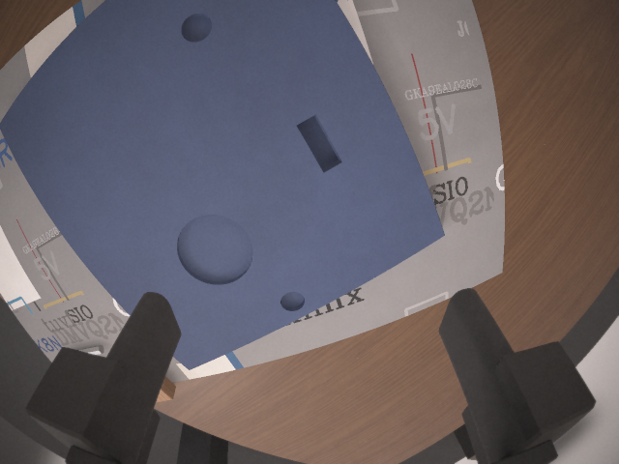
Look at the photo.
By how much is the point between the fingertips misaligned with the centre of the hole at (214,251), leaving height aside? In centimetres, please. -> 4 centimeters
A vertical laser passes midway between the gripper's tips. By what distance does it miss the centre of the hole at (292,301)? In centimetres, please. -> 4 centimeters
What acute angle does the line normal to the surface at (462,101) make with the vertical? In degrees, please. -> 0°
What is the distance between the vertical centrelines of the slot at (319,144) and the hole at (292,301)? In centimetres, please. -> 9 centimeters
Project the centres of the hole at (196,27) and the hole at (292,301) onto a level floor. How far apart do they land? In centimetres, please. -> 16 centimeters
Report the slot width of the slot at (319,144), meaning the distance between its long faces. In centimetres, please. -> 1 centimeter
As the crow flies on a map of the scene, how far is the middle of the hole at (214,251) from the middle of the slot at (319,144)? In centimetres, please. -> 8 centimeters
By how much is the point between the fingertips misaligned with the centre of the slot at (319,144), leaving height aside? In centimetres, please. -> 5 centimeters
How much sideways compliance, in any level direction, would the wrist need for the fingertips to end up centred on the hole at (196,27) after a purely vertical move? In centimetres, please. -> 12 centimeters
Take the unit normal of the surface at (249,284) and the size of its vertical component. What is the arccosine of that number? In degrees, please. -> 0°
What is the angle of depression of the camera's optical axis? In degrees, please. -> 66°
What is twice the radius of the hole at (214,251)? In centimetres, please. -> 4 centimeters
